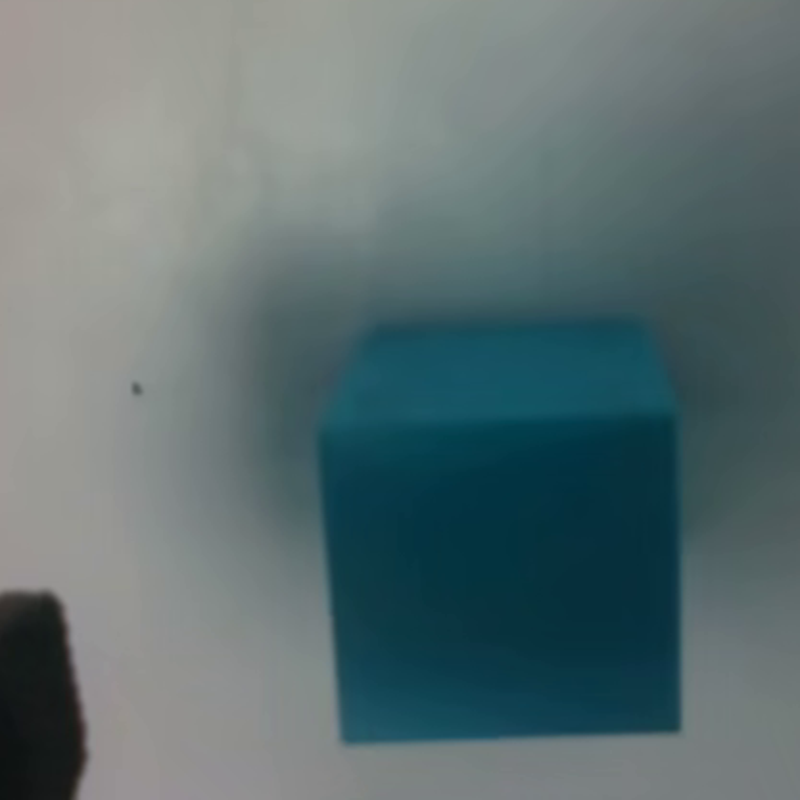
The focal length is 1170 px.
Edge to edge, the blue cube at 503,530 spans 4cm.
In this image, the depth of the blue cube at 503,530 is roughly 13cm.
